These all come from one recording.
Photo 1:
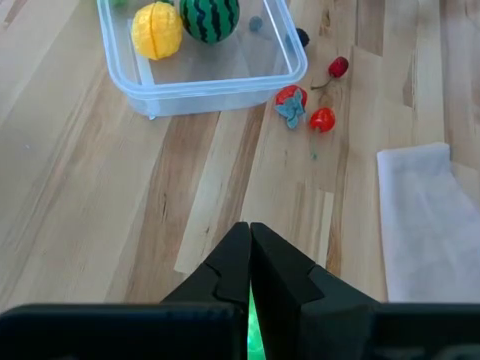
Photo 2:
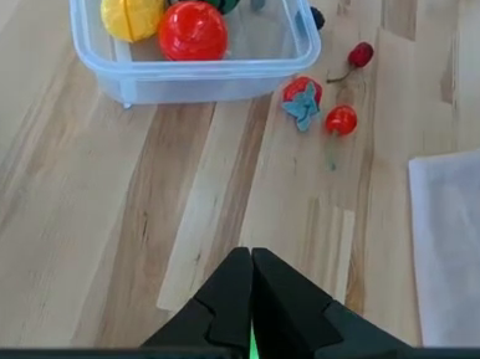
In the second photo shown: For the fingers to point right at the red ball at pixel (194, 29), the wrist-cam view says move up.
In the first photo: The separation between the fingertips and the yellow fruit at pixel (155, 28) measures 266 millimeters.
